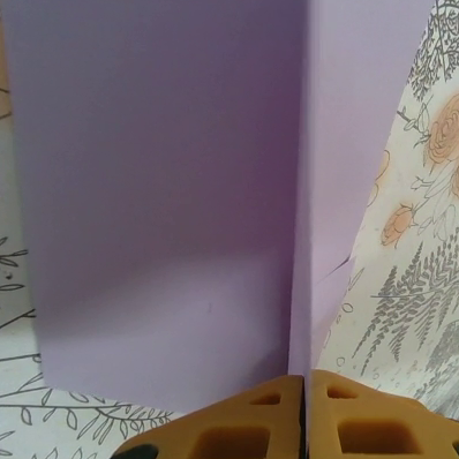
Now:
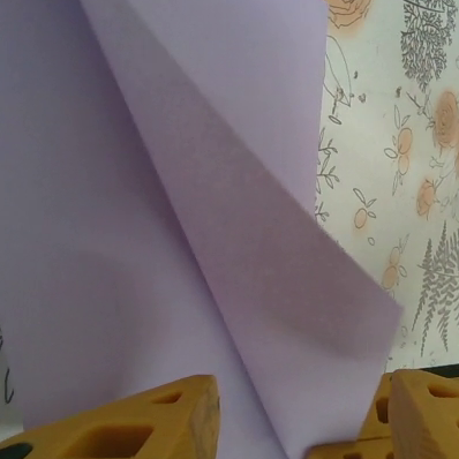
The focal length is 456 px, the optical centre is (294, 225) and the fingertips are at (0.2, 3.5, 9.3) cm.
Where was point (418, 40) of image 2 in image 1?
[427, 31]
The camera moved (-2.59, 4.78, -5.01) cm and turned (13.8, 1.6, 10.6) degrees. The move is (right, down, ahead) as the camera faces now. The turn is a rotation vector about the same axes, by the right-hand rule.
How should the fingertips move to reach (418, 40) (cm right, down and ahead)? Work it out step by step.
Same point in image 1: (427, 31)
Lens distortion: small
Corrected for the turn = (427, 31) rotated by (-13.8, -1.6, -10.6) degrees = (379, 133)
Parallax in y = 133 - 40 = 93 px
Pixels from centre = 133 - 225 = -92 px
Depth = (focal length × move down - pixels from centre × move ahead) / parallax = (456 × 4.78 - (-92) × (-5.01)) / 93 = (2179.68 - 460.92) / 93 = 1718.76 / 93 = 18.5 cm
Right of the camera = (x - centre x) × depth / focal length = (418 - 294) × 18.5 / 456 = 5.0 cm
Down from the camera = (y - centre y) × depth / focal length = (40 - 225) × 18.5 / 456 = -7.5 cm
Offset = (right, down, depth) - fingertips = (5.0, -7.5, 18.5) - (0.2, 3.5, 9.3) = (4.8, -11.0, 9.2) cm
Is that point where the fingertips would close? no
